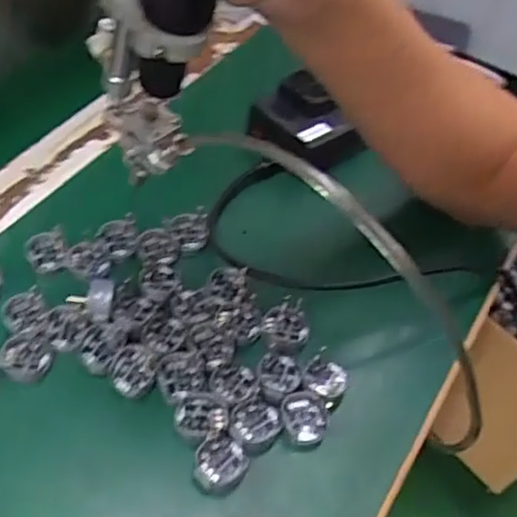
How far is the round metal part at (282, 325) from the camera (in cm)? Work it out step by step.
Opposite edges: (288, 296), (288, 354)
Actual size: about 3.6 cm
Apparent size = 354 - 296 = 58 px
Focal length: about 650 px
Depth = focal length * actual size / apparent size = 650 * 3.6 / 58 = 40.3 cm
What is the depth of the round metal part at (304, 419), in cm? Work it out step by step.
Opposite edges: (304, 390), (304, 448)
Actual size: about 3.2 cm
Apparent size = 448 - 390 = 58 px
Depth = focal length * actual size / apparent size = 650 * 3.2 / 58 = 35.9 cm
